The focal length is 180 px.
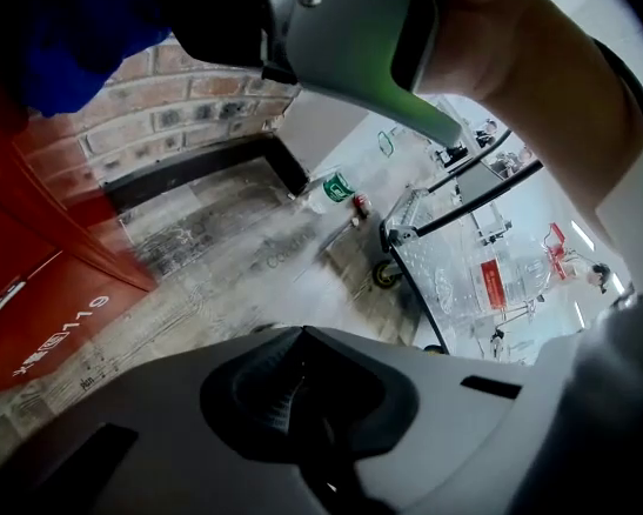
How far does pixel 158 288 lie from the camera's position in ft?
0.97

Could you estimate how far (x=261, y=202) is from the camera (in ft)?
1.69

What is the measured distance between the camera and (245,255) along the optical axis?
44.2 centimetres

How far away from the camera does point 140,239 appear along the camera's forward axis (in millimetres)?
286

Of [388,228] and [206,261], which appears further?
[388,228]

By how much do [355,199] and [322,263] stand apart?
15.36 inches

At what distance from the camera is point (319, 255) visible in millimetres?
599

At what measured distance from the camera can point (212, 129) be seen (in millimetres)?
307

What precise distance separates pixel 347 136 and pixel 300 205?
28.3 centimetres

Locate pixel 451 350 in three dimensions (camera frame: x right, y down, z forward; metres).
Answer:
(0.609, 0.440, 0.695)

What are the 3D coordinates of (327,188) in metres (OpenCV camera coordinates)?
(0.021, -0.221, 0.546)

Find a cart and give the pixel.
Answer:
(479, 261)

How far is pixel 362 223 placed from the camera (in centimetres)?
80.6

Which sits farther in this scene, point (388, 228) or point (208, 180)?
point (388, 228)

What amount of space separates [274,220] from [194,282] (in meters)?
0.29

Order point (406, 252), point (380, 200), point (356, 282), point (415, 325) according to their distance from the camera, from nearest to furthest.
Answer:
1. point (406, 252)
2. point (356, 282)
3. point (415, 325)
4. point (380, 200)

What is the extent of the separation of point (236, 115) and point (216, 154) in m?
0.12

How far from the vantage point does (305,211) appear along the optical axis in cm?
61.5
